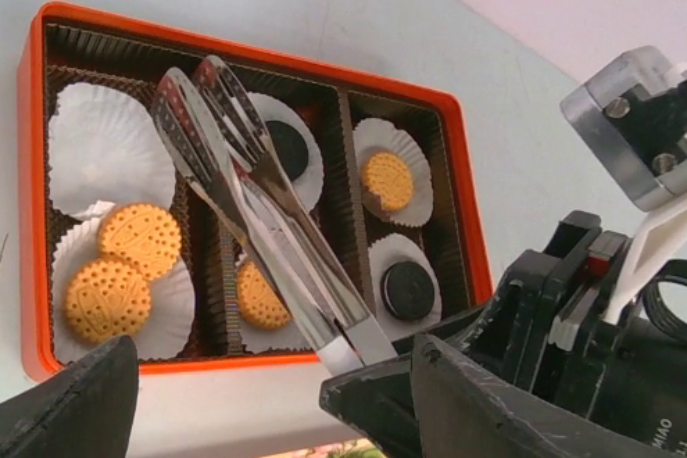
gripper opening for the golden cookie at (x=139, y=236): 5 cm.
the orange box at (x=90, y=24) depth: 35 cm.
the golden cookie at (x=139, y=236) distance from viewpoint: 35 cm.
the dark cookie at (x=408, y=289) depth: 46 cm.
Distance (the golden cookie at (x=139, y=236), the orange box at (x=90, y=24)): 13 cm.
